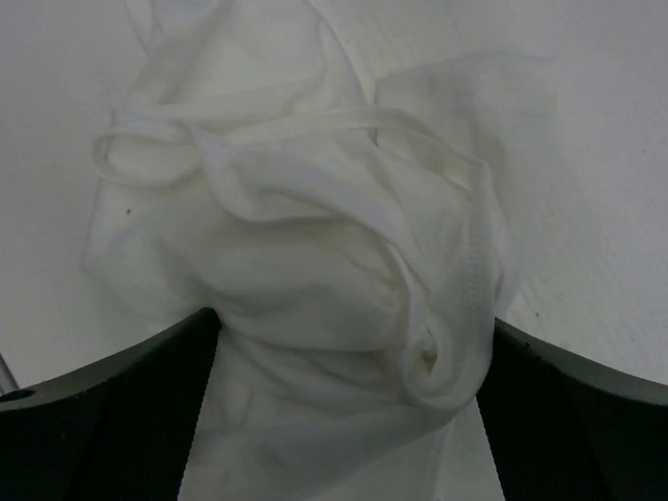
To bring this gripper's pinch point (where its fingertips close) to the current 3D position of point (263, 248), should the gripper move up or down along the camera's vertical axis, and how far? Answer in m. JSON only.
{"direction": "up", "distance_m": 0.021}

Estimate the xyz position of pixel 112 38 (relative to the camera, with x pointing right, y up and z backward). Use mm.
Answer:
(-97, 92, -170)

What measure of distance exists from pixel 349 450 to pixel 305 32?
0.162 meters

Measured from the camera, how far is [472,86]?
0.155 m

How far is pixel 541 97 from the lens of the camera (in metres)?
0.161

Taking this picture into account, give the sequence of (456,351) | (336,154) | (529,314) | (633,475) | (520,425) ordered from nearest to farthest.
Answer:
(633,475), (520,425), (456,351), (336,154), (529,314)

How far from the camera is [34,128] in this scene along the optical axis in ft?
0.571

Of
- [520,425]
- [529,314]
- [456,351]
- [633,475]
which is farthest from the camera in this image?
[529,314]

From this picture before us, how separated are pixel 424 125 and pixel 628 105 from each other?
0.083m

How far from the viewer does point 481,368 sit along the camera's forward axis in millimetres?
118

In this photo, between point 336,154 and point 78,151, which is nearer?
point 336,154

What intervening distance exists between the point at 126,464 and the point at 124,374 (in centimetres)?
1.9

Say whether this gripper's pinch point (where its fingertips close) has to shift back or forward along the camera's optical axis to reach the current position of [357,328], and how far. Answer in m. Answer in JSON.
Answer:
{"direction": "back", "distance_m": 0.020}

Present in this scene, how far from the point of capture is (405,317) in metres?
0.124

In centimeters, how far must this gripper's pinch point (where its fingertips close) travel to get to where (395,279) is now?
3.0

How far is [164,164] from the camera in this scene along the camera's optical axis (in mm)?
150

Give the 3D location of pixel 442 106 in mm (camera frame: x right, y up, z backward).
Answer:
(38, 57, -154)

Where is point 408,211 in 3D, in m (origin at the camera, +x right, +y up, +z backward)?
(0.021, 0.015, -0.132)

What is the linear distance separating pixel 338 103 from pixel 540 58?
82mm

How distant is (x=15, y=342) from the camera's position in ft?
0.584

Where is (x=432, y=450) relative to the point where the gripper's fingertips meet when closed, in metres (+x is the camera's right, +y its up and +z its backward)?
(0.038, -0.060, -0.014)

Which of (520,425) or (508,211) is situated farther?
(508,211)

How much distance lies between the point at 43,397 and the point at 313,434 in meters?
0.094

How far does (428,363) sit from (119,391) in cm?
8.4

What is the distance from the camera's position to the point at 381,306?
12.6cm

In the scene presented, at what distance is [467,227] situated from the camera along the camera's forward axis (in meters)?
0.129

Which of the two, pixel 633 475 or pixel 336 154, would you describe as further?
pixel 336 154
